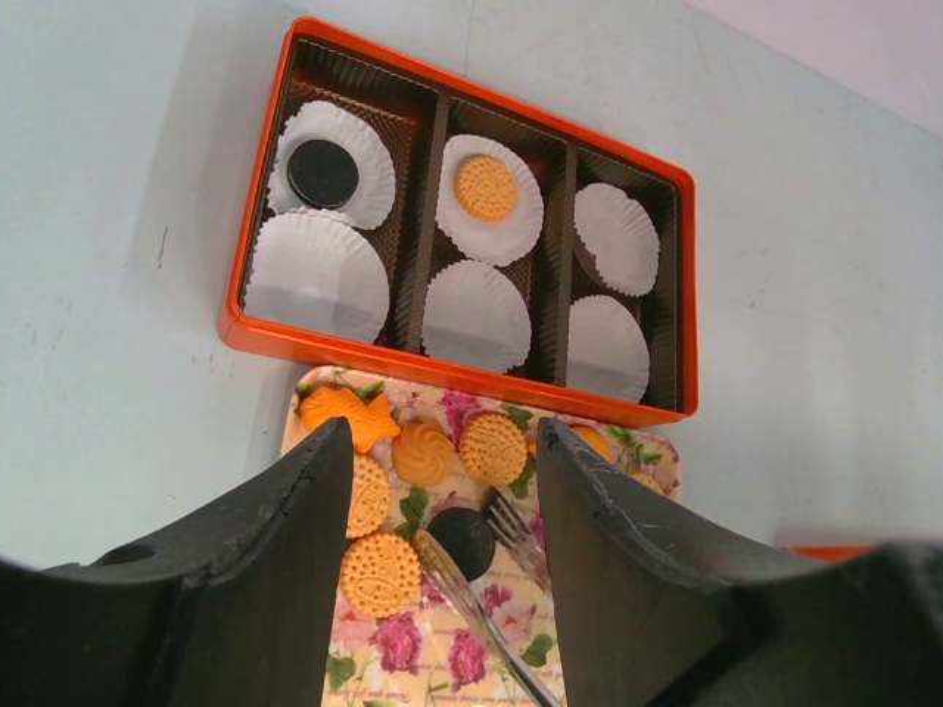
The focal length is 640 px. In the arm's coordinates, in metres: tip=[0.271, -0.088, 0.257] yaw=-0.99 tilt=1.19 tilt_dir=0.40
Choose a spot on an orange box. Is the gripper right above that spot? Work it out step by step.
Orange box: at (422, 103)
Where the gripper would land: (267, 490)
Offset right in the image ≈ 0.078 m
Offset up in the image ≈ 0.260 m
Image right, in the arm's axes = (cos(yaw), sin(yaw)) = (cos(-0.99), sin(-0.99)) = (0.549, -0.836)
Image up, in the arm's axes = (-sin(yaw), cos(yaw)) = (0.836, 0.549)
Move = offset right × image right + offset up × image up = 0.078 × (0.549, -0.836) + 0.260 × (0.836, 0.549) = (0.260, 0.078) m
Goal = tip + move = (0.271, -0.088) + (0.260, 0.078) = (0.531, -0.010) m
Distance to move = √(0.260² + 0.078²) = 0.271 m
Lined up (within 0.02 m)? 0.271 ≥ 0.02, so no
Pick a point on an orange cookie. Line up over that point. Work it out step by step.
Orange cookie: at (379, 581)
Where the gripper would land: (267, 490)
Offset right in the image ≈ 0.066 m
Offset up in the image ≈ -0.051 m
Image right, in the arm's axes = (cos(yaw), sin(yaw)) = (cos(-0.99), sin(-0.99)) = (0.549, -0.836)
Image up, in the arm's axes = (-sin(yaw), cos(yaw)) = (0.836, 0.549)
Move = offset right × image right + offset up × image up = 0.066 × (0.549, -0.836) + (-0.051) × (0.836, 0.549) = (-0.006, -0.083) m
Goal = tip + move = (0.271, -0.088) + (-0.006, -0.083) = (0.265, -0.171) m
Distance to move = √((-0.006)² + (-0.083)²) = 0.083 m
Already lined up (within 0.02 m)? 0.083 ≥ 0.02, so no
